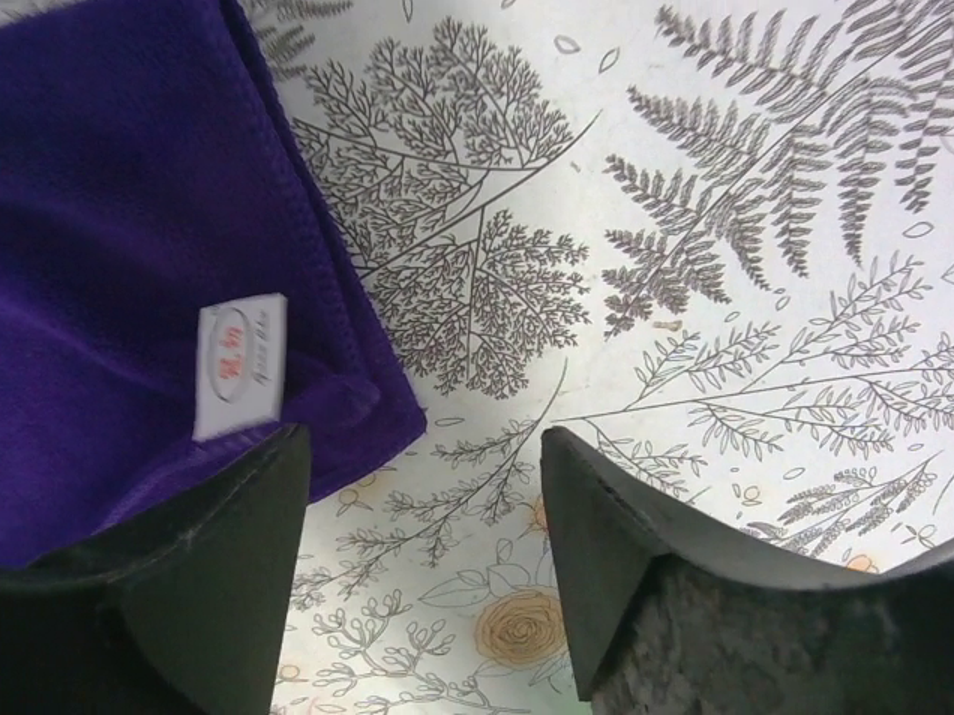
### What is the longest dimension of the white label? In centimeters, please.
It comes to about 3.4 centimetres.

### Please give distance of the white label near (242, 324) from the purple towel near (53, 189). In centimeters, please.
5.5 centimetres

